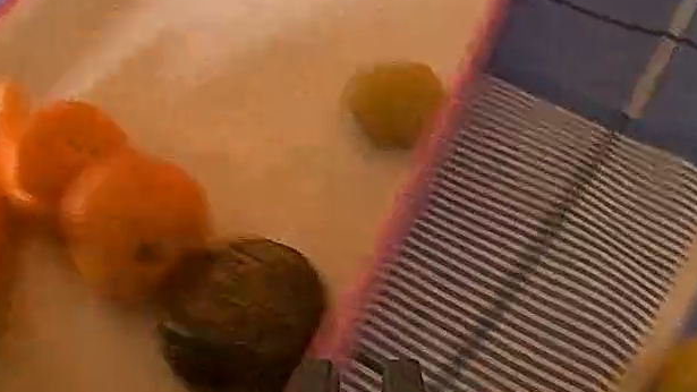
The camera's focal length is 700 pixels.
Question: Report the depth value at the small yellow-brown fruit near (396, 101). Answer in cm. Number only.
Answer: 20.0

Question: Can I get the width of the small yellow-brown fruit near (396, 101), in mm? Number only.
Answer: 28

